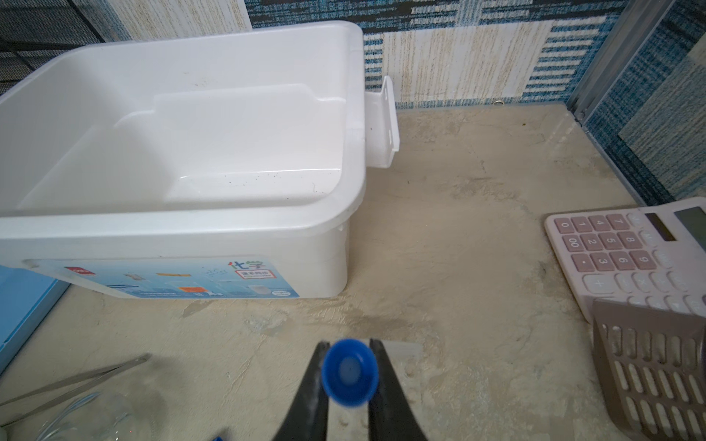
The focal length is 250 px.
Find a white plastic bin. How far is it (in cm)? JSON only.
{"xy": [182, 153], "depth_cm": 36.0}
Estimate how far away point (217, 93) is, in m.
0.298
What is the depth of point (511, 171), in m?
0.351
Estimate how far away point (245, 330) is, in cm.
26.3
